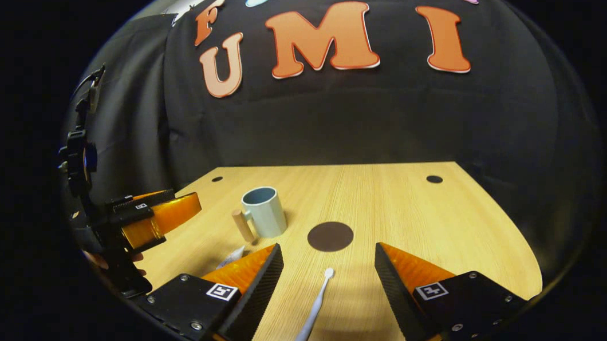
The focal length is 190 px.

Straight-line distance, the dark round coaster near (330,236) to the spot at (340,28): 24 inches.
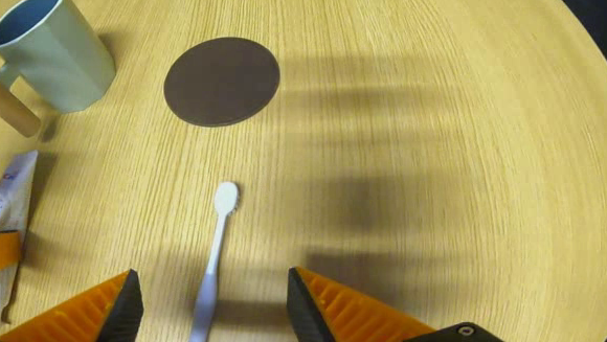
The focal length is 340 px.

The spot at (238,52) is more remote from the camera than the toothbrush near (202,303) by 3 inches.
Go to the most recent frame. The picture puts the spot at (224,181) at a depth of 8 inches.
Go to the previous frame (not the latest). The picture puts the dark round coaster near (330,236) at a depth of 12 inches.
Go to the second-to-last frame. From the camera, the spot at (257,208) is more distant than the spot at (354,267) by 3 inches.
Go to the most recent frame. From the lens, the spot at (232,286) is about 7 inches away.
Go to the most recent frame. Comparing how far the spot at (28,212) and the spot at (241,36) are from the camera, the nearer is the spot at (28,212).
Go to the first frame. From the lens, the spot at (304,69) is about 20 inches away.
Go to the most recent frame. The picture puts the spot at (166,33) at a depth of 10 inches.
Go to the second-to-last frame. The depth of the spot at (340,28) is 15 inches.
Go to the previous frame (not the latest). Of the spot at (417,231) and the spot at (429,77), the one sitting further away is the spot at (429,77).
